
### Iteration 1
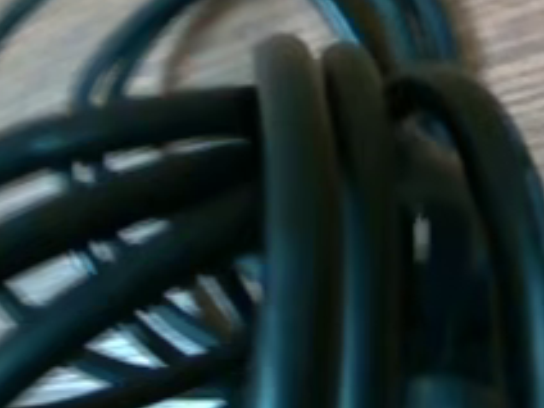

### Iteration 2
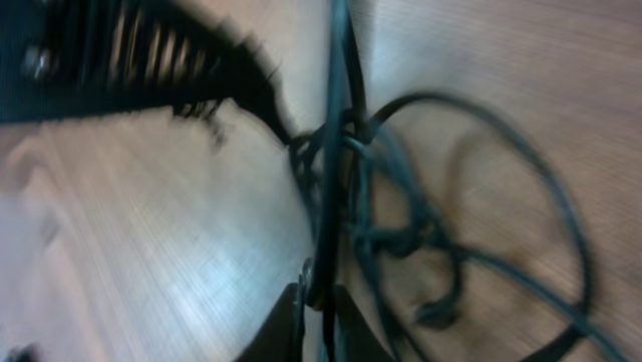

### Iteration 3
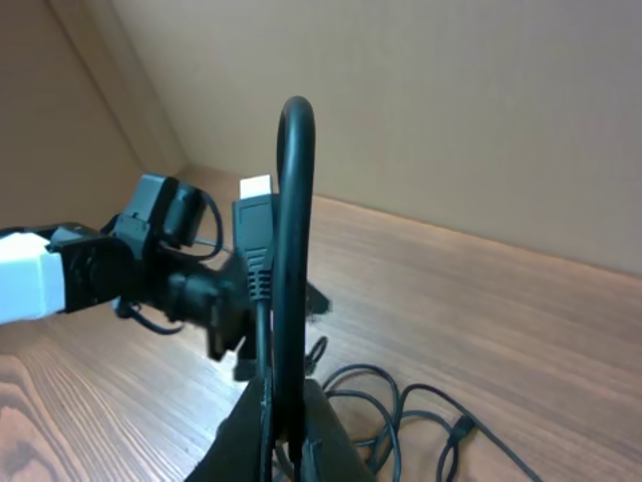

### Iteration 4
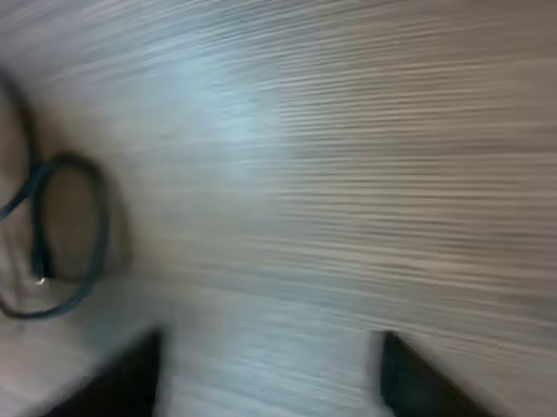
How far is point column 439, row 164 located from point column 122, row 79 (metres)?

0.164

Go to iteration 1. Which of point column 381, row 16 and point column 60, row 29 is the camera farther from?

point column 60, row 29

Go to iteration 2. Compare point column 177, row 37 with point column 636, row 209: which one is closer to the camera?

point column 177, row 37

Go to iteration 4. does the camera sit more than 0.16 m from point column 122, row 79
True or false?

True

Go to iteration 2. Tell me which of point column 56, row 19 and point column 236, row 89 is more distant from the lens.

point column 236, row 89

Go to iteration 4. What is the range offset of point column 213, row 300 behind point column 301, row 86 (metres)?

0.052

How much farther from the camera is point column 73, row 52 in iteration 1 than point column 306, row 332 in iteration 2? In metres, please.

0.037

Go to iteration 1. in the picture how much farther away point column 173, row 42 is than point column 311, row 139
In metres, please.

0.143

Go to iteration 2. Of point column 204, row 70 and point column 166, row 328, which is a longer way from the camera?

point column 166, row 328

